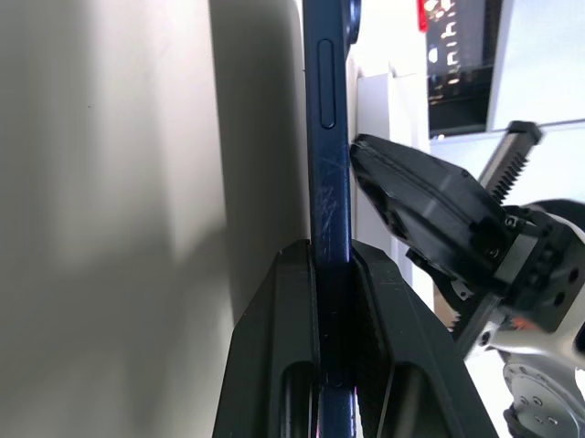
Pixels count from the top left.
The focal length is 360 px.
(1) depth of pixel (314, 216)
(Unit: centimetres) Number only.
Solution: 8.2
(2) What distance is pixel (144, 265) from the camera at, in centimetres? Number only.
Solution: 7.3
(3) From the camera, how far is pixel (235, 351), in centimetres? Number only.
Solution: 6.3
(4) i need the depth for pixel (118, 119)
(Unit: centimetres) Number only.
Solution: 6.9
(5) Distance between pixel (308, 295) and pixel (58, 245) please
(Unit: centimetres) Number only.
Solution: 4.4
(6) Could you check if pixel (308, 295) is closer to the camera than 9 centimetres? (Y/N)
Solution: Y
